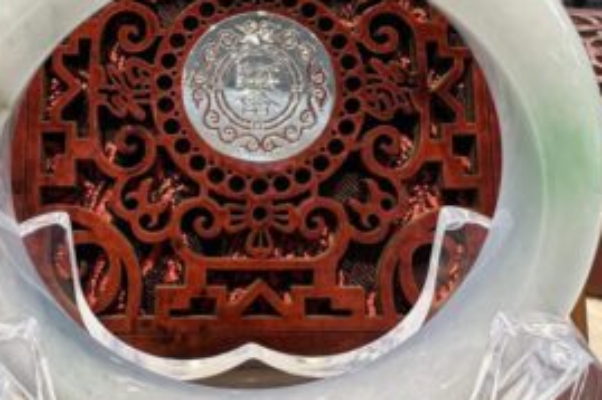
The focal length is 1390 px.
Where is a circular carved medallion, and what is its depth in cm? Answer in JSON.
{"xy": [258, 88], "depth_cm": 19.5}
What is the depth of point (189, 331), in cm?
20.0
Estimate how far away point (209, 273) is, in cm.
20.1
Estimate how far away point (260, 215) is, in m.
0.200
